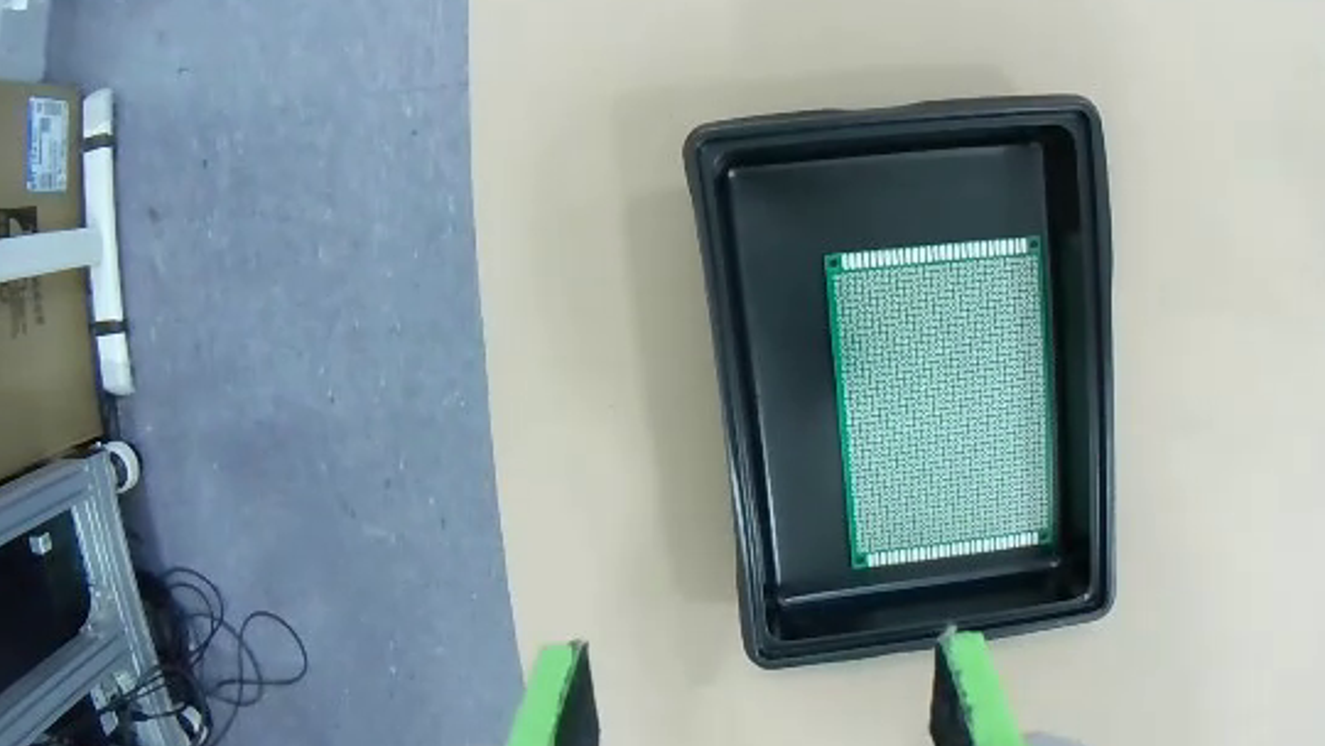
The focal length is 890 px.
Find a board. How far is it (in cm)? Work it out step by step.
Position in the image: (940, 408)
Endpoints: (932, 243), (959, 556)
Size in the image = √((959 − 932)² + (556 − 243)²) = 314 px
Physical size ≈ 12.0 cm
Distance = focal length × physical size / size in the image = 890 × 12.0 / 314 = 34.0 cm
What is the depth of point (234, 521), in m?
1.239
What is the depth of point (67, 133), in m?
1.016
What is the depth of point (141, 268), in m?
1.134
